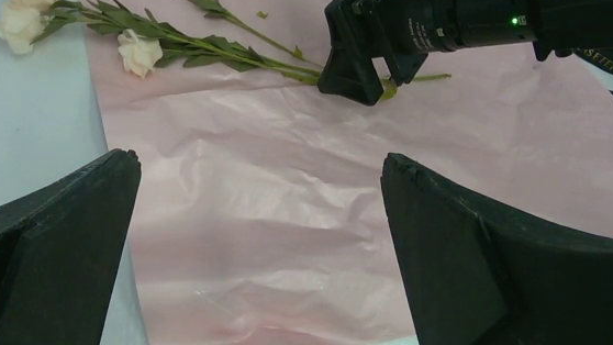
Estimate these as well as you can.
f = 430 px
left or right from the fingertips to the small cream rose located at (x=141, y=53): left
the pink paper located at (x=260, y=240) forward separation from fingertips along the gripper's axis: 7 centimeters
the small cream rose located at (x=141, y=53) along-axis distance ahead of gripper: 22 centimeters
